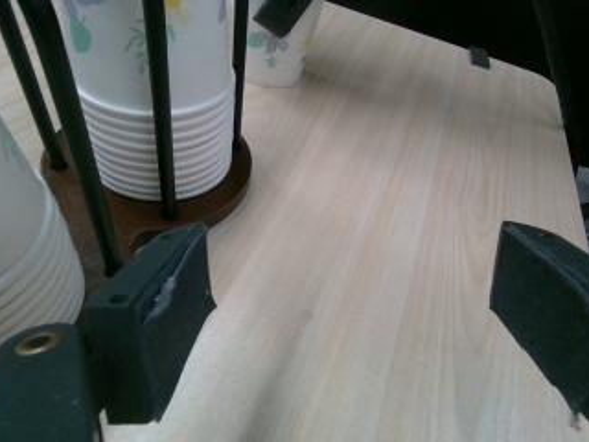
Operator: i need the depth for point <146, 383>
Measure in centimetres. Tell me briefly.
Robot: Looking through the camera, point <146, 383> is about 6.8 centimeters away.
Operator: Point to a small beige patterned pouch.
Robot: The camera can't see the small beige patterned pouch from here.
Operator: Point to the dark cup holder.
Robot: <197, 197>
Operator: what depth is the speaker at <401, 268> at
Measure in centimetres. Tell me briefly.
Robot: I don't see any speaker in this image.
